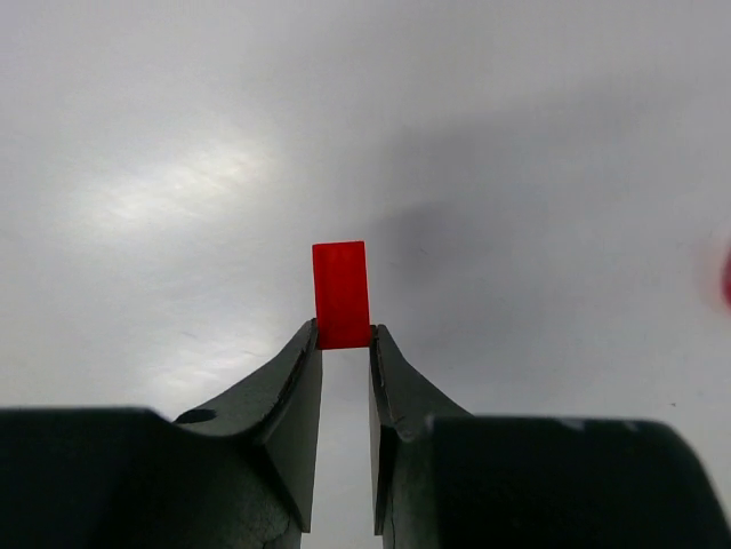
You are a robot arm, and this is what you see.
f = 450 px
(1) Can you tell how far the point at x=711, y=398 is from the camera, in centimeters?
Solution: About 24.5 centimeters
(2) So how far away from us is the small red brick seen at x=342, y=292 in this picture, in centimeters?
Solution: About 13.4 centimeters
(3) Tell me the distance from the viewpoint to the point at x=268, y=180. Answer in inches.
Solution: About 8.0 inches
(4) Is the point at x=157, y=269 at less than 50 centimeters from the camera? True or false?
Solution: True
